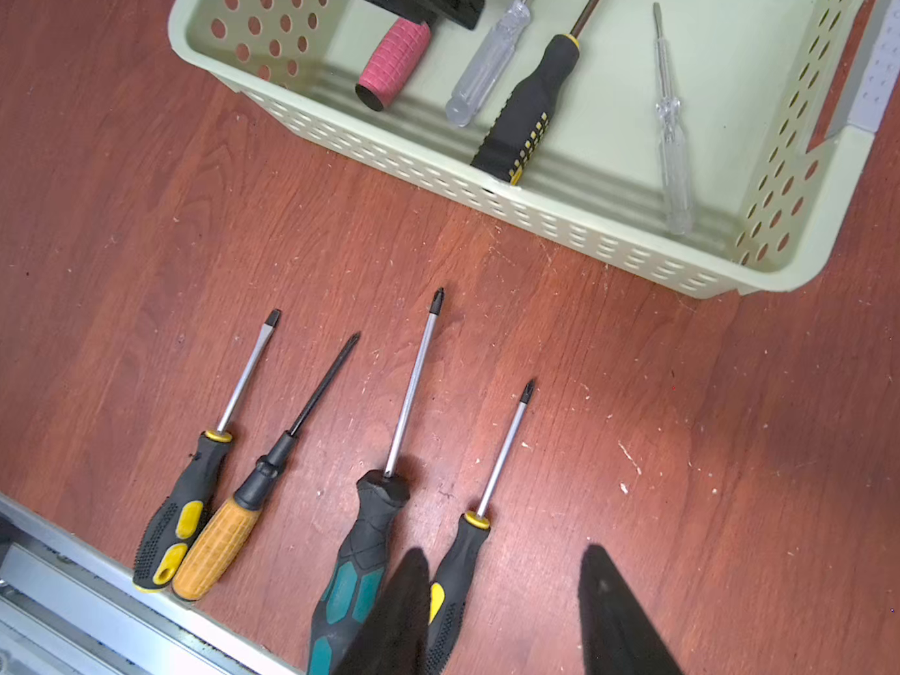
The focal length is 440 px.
**Question:** Which side of the teal-and-black screwdriver @ (349, 595), left or right from the camera's view, can a gripper come in from sideways with no risk of bumping the black-and-yellow screwdriver @ (510, 144)?
**Answer:** left

**Question:** Which of the teal-and-black screwdriver @ (349, 595) or the black-and-yellow screwdriver @ (510, 144) would come nearer the other if slid rightward in the camera's view?
**Answer:** the teal-and-black screwdriver

**Question:** Printing this photo line by line beginning at the top, would the black-and-yellow screwdriver @ (510, 144) start printing earlier than the teal-and-black screwdriver @ (349, 595)?
**Answer:** yes

